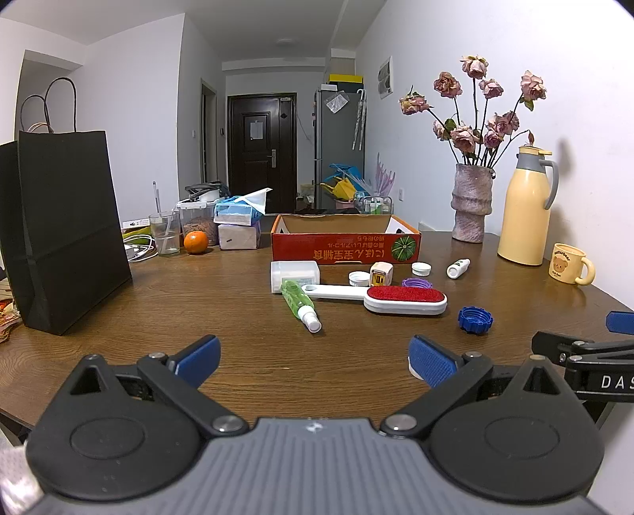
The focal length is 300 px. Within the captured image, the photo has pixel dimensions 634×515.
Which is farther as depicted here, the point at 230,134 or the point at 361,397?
the point at 230,134

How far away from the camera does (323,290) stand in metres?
0.476

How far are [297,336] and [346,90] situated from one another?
3.308m

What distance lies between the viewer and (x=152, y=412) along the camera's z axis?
0.185 feet

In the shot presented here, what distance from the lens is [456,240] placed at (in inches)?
33.09

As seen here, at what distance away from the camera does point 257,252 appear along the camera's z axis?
713mm

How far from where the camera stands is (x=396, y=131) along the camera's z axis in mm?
2122

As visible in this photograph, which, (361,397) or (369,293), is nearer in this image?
(361,397)

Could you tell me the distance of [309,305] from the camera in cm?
41.3

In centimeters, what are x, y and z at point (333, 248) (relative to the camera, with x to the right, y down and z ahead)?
(3.7, -3.3, 62.1)

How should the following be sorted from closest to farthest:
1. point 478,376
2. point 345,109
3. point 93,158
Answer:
point 478,376 → point 93,158 → point 345,109

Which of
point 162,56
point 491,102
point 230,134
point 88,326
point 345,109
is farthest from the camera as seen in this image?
point 230,134

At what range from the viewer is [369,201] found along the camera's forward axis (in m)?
2.237

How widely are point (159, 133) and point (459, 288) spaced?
296.0 centimetres

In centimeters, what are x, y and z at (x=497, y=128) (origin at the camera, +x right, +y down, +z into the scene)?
(48.1, -35.9, 61.8)

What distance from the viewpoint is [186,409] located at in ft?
0.206

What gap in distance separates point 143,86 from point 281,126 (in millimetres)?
2608

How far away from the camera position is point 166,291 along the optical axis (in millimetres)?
502

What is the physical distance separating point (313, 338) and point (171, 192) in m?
2.810

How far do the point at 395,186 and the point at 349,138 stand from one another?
119.1 centimetres

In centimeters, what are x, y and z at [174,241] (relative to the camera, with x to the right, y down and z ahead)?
(-36.4, -6.0, 70.1)

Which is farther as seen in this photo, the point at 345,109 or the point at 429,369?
the point at 345,109

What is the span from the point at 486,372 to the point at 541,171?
76.3 centimetres
